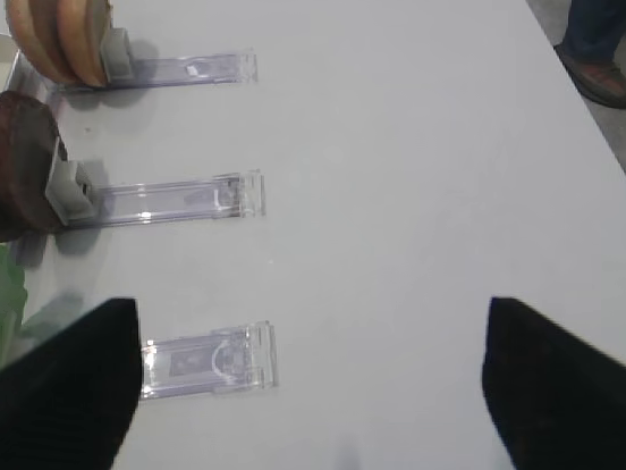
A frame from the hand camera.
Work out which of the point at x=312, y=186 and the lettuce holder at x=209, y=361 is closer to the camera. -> The lettuce holder at x=209, y=361
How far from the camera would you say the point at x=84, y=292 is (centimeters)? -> 33.6 centimeters
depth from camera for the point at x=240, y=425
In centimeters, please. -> 29.5 centimeters
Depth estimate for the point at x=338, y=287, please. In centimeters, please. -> 34.2 centimeters
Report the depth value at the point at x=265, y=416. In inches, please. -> 11.7 inches
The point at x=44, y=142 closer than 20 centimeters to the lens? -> No
